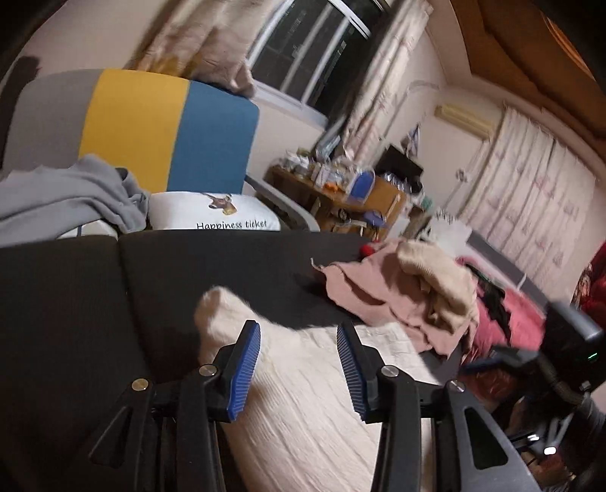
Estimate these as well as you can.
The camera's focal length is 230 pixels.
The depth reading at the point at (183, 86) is 62 centimeters.
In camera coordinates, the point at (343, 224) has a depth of 142 centimeters.
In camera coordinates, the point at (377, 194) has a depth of 212 centimeters.
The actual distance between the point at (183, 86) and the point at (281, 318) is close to 91 centimeters.
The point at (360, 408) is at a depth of 7 centimeters.
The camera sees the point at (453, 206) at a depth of 242 centimeters.
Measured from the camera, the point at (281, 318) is 33 centimeters away.
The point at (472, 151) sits 208 centimeters from the camera.
